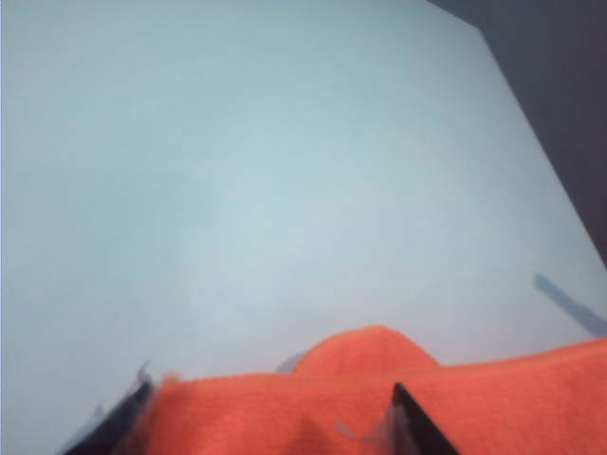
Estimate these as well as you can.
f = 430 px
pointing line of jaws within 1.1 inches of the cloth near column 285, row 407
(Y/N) N
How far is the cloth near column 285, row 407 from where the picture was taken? roughly 5.5 inches
